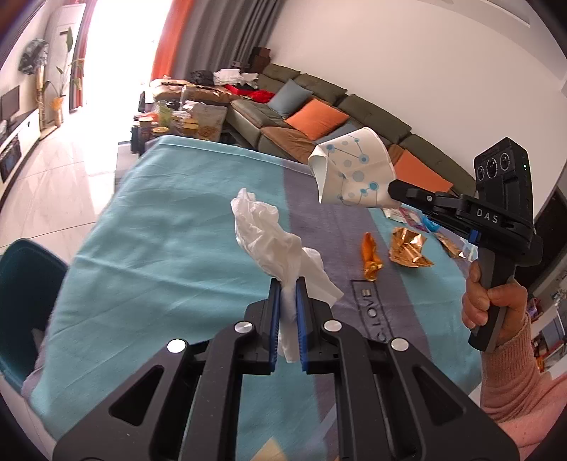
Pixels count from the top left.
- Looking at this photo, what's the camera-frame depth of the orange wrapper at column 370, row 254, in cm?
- Its depth is about 27.5 cm.
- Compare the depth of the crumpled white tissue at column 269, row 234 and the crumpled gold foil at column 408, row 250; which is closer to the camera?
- The crumpled white tissue is closer.
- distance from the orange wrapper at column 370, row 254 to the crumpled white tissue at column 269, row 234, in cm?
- It comes to 20.7 cm.
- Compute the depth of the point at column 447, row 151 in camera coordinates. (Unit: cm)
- The camera is 128.6 cm from the point at column 447, row 151.
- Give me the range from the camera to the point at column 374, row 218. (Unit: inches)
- The point at column 374, row 218 sits about 14.5 in away.
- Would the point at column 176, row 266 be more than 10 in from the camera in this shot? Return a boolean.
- False
